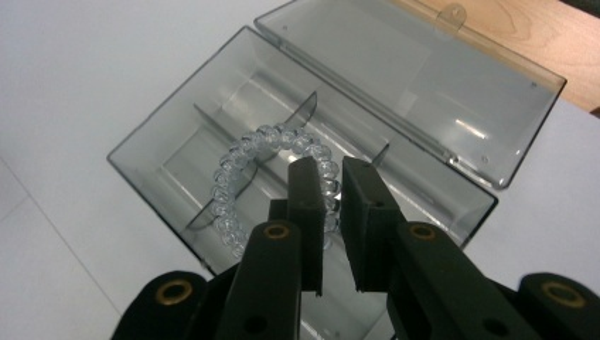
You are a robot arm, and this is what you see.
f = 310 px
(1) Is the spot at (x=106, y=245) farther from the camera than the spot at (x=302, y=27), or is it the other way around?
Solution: spot at (x=302, y=27)
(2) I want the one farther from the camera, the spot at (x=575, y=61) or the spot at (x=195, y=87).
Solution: spot at (x=575, y=61)
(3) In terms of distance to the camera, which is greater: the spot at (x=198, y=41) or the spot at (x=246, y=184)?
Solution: spot at (x=198, y=41)
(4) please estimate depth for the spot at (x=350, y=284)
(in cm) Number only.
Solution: 18.6
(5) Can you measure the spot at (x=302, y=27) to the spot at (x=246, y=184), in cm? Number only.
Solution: 13.6
